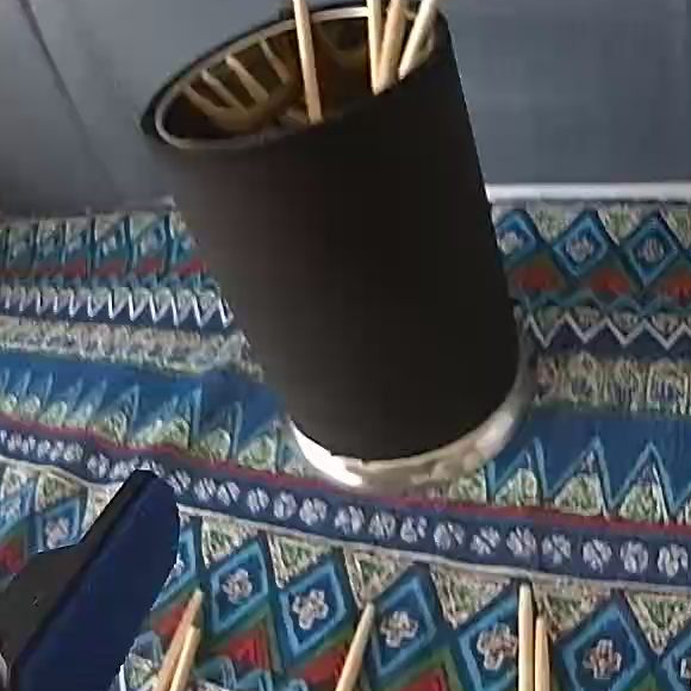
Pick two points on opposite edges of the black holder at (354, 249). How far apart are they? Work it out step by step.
True size ≈ 19.6 cm
Edges: (270, 23), (471, 464)
Size in the image = sqrt((471 - 270)^2 + (464 - 23)^2) = 485 px
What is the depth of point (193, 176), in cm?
21.2
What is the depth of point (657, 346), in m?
0.32
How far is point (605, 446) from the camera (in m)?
0.29
